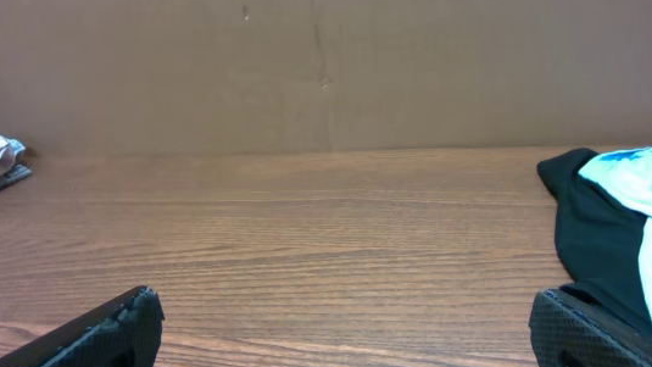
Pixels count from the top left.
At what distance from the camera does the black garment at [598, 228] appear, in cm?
38.3
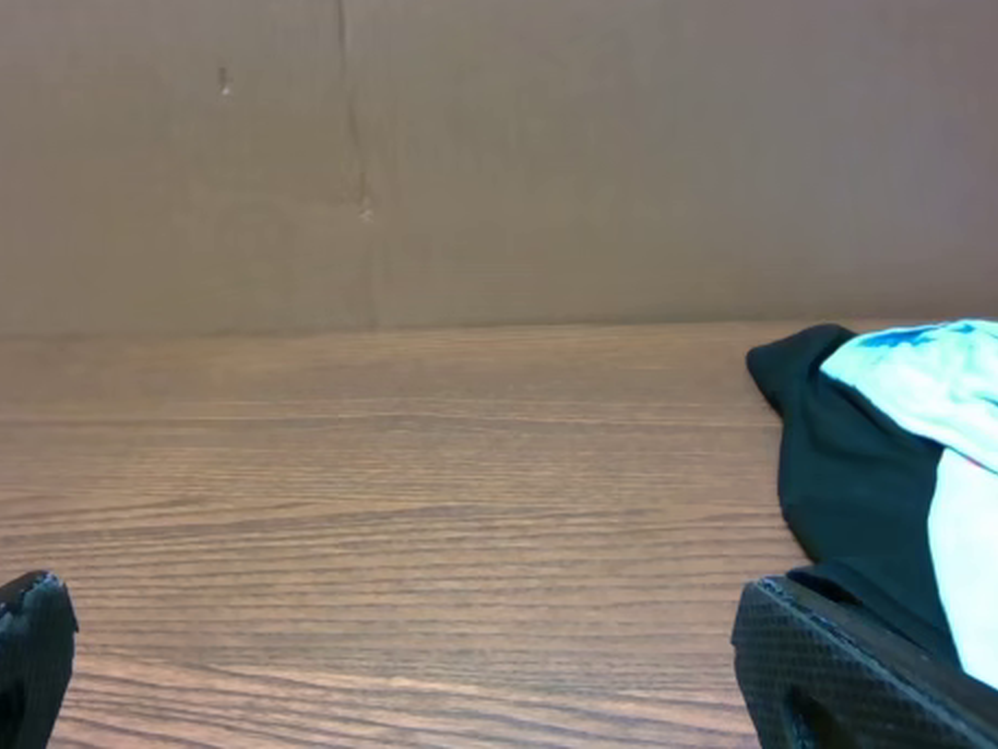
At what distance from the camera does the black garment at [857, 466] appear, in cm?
38.5
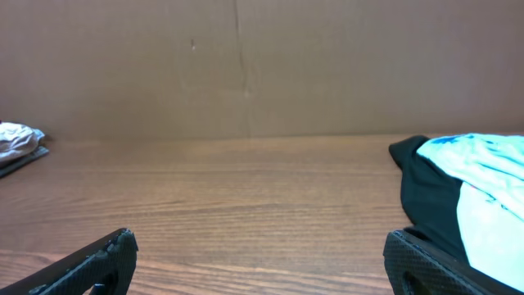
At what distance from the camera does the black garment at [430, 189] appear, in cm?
38.3
